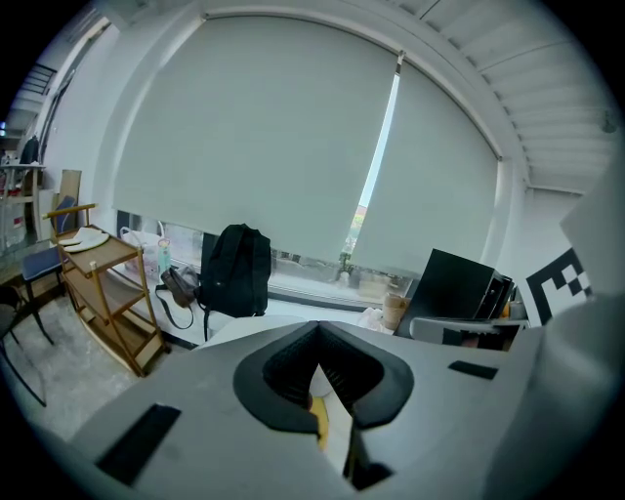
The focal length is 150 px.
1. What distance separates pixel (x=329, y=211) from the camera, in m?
0.797 m
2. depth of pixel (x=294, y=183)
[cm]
73.0 cm
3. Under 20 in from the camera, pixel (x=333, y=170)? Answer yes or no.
no
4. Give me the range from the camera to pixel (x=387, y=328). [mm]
916 mm
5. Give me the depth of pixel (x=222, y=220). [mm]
712 mm
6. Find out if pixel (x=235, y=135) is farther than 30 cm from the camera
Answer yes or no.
yes
